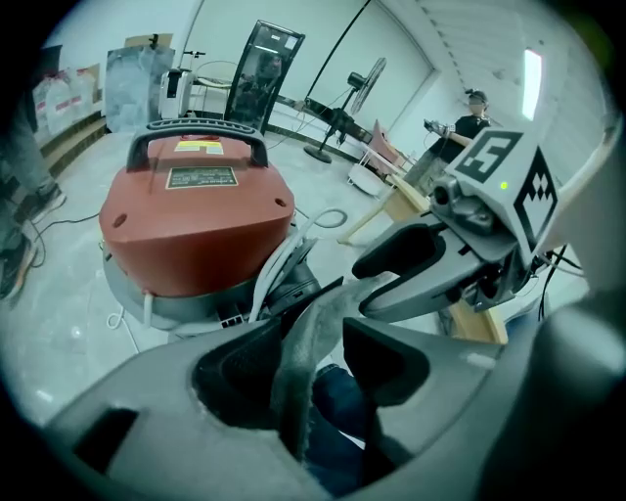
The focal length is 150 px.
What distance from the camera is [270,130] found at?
1.701 meters

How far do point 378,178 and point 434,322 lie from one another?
173.2 cm

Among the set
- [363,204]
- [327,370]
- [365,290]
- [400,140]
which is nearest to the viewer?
[365,290]

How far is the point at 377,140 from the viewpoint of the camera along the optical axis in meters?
1.993

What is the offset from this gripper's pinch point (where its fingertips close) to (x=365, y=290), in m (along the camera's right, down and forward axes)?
(0.040, -0.013, 0.022)

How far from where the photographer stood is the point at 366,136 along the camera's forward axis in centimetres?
241.2

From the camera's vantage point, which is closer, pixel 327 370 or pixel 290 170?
pixel 327 370

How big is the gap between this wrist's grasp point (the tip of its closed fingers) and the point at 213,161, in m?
0.186

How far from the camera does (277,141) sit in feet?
5.073

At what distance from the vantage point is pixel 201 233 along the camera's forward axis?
78 mm

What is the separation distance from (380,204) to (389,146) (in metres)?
2.241

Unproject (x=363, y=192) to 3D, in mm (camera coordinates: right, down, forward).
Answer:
(596, -660, 1678)

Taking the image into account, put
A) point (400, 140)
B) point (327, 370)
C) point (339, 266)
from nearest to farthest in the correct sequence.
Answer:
point (327, 370) < point (339, 266) < point (400, 140)

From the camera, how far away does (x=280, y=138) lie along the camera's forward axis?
5.494 ft

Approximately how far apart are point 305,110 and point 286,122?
0.370 meters

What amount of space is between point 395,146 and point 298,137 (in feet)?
6.728

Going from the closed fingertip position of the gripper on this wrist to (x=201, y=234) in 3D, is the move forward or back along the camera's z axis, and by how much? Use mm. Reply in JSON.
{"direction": "back", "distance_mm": 31}

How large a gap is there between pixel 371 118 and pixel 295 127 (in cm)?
149.7

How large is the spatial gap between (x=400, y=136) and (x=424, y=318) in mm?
3274

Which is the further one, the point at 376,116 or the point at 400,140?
the point at 400,140

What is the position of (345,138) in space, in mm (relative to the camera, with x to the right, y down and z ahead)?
(542, -1855, 2168)

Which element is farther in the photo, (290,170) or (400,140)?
(400,140)

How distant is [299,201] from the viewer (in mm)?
950

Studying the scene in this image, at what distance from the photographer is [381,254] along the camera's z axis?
14.9 cm

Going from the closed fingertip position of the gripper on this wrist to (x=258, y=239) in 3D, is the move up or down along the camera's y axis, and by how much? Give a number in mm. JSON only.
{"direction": "up", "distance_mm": 59}

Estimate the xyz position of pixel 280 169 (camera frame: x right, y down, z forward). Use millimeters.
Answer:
(-275, -630, 1111)

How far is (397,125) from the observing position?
87.09 inches
